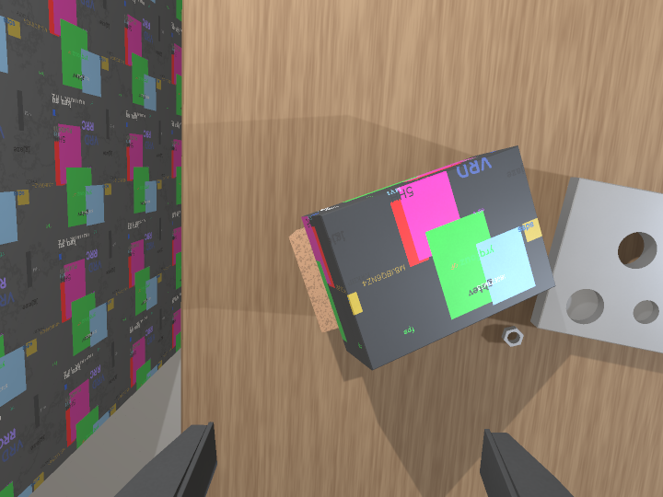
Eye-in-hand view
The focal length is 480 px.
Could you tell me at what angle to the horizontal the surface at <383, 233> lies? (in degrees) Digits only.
22
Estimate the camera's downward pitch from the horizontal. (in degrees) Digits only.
79
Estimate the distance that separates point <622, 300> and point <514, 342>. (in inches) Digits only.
2
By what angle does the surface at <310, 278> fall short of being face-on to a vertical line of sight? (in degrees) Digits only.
0
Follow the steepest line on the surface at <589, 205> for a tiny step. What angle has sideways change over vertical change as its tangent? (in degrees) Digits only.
90
